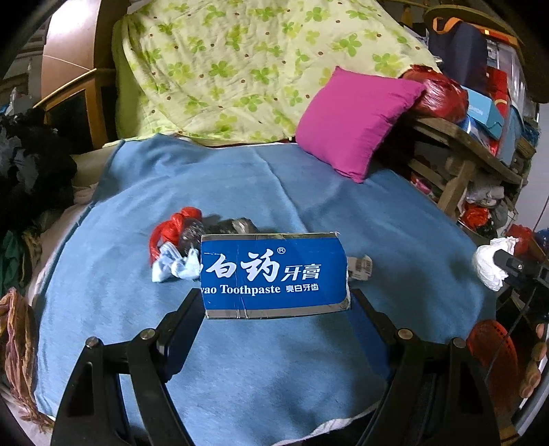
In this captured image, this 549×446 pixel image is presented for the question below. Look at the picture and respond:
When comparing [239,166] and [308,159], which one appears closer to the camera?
[239,166]

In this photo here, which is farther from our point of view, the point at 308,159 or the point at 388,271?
the point at 308,159

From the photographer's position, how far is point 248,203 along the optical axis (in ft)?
1.34

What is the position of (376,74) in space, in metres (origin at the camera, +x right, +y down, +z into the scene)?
(0.367, -0.577, 0.518)

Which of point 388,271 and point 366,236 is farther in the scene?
point 366,236

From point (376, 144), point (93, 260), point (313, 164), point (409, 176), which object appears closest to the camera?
point (93, 260)

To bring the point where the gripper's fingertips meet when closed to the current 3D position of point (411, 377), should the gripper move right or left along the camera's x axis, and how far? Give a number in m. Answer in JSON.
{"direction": "right", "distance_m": 0.046}

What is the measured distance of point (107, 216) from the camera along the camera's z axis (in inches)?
14.53

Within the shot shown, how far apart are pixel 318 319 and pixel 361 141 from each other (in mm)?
467

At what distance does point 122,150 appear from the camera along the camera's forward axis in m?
0.52

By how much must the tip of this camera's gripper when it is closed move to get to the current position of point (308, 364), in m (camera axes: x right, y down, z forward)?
(0.037, 0.100, 0.060)

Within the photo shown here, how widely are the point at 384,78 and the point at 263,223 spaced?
0.56m

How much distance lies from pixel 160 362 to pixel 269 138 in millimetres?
909

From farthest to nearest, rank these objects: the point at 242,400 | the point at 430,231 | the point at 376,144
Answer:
the point at 376,144
the point at 430,231
the point at 242,400

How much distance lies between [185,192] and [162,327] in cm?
41.9

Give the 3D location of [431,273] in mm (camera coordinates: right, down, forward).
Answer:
(280, 66, 294)

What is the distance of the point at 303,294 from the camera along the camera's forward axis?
0.355 feet

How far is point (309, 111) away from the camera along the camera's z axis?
632 millimetres

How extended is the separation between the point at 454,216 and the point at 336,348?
103.5 centimetres

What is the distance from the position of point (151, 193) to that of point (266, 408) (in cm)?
48.4

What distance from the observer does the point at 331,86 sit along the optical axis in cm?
56.5

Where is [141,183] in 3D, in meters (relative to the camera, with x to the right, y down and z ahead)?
(-0.367, -0.147, 0.488)

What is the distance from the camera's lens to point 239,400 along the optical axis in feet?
0.53

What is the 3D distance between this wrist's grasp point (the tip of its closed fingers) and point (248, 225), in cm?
16.2

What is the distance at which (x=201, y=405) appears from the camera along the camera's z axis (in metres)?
0.15

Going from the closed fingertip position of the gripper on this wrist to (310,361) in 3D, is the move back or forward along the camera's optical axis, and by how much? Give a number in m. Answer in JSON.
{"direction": "forward", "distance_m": 0.062}

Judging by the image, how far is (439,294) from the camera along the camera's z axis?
0.26 m
